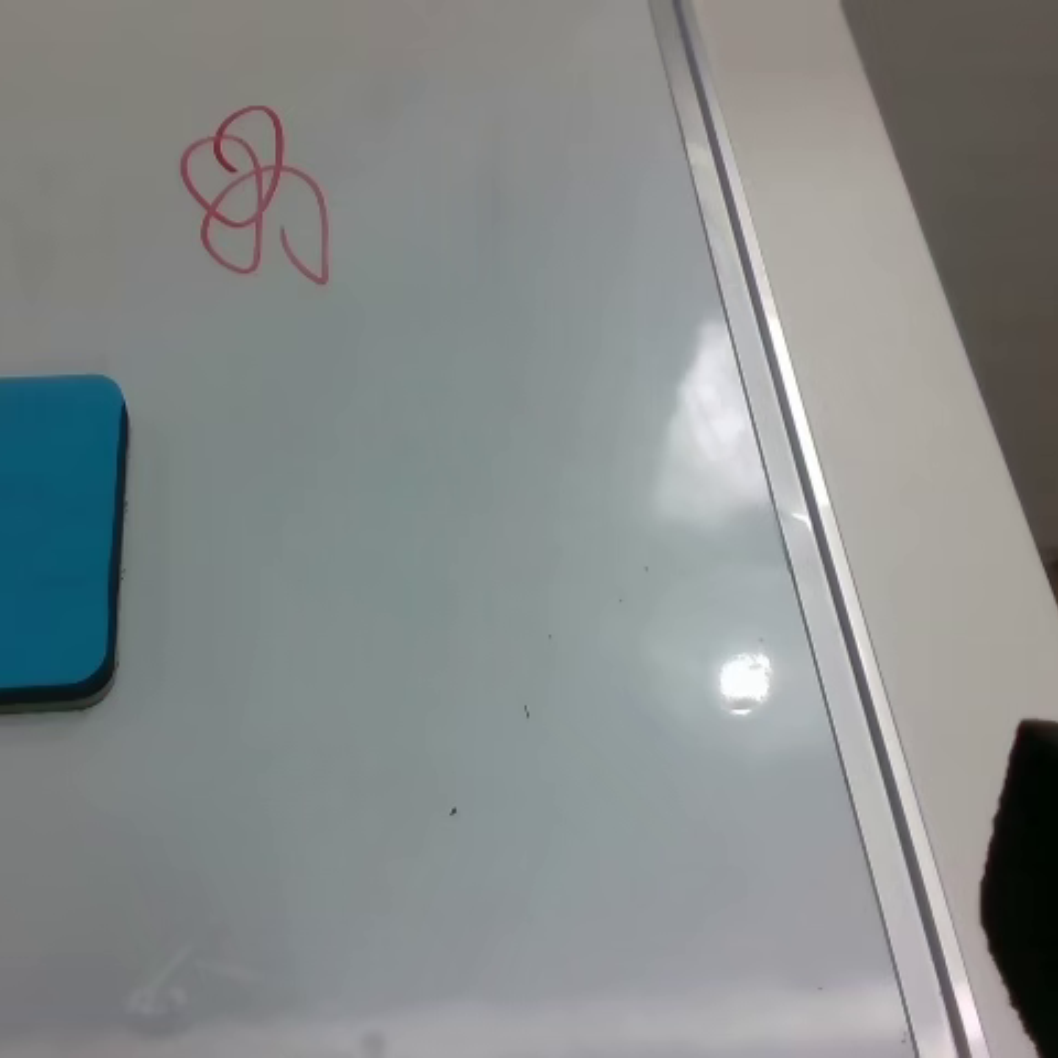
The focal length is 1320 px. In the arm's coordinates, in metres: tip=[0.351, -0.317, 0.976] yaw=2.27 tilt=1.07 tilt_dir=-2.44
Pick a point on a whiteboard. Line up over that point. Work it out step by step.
Whiteboard: at (455, 765)
Going straight down, the gripper lands: below the picture
Gap right in the picture ~ 0.010 m
Gap up in the picture ~ 0.131 m
Picture right, in the arm's axes = (cos(yaw), sin(yaw)) = (cos(2.27), sin(2.27)) = (-0.644, 0.765)
Picture up, in the arm's axes = (-sin(yaw), cos(yaw)) = (-0.765, -0.644)
Move = gap right * picture right + gap up * picture up = 0.010 * (-0.644, 0.765) + 0.131 * (-0.765, -0.644) = (-0.107, -0.077) m
Goal = tip + move = (0.351, -0.317) + (-0.107, -0.077) = (0.244, -0.394) m
Distance to move = sqrt((-0.107)**2 + (-0.077)**2) = 0.132 m
Lined up before the move (within 0.02 m)? 0.132 >= 0.02, so no
